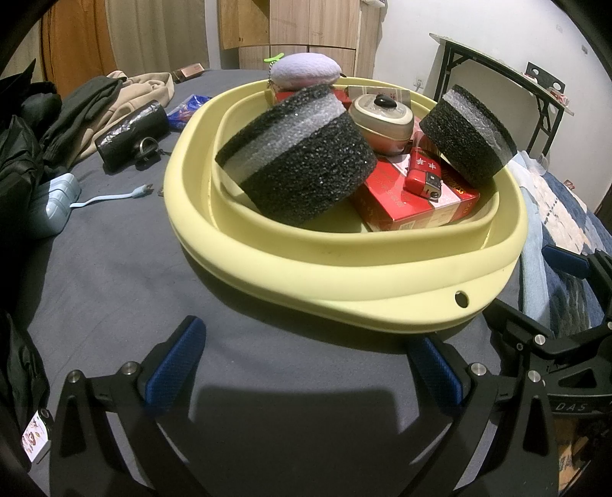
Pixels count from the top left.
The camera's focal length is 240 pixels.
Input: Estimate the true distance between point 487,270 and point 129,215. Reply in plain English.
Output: ~23 centimetres
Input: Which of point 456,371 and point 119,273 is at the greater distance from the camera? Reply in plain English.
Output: Looks like point 119,273.
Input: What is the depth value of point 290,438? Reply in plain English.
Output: The depth is 8 centimetres.
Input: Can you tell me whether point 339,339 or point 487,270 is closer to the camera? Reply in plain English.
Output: Going with point 487,270.
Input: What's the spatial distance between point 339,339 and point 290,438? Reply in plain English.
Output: Straight line: 5 centimetres.
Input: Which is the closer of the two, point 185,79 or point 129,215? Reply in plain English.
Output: It's point 129,215.
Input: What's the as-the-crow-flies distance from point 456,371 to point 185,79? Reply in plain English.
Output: It's about 56 centimetres.
